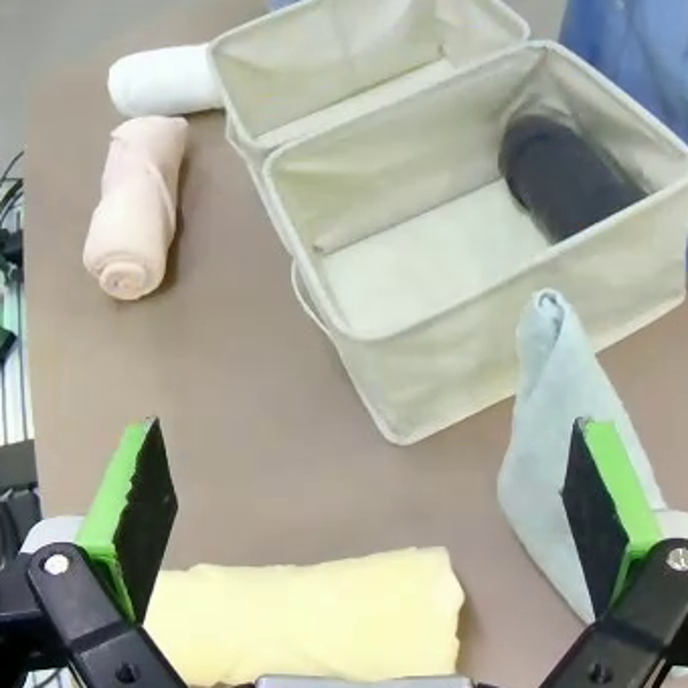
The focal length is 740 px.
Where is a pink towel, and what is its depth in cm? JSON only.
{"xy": [134, 221], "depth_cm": 68.1}
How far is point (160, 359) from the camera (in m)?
0.66
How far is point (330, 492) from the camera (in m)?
0.54
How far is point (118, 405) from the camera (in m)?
0.64
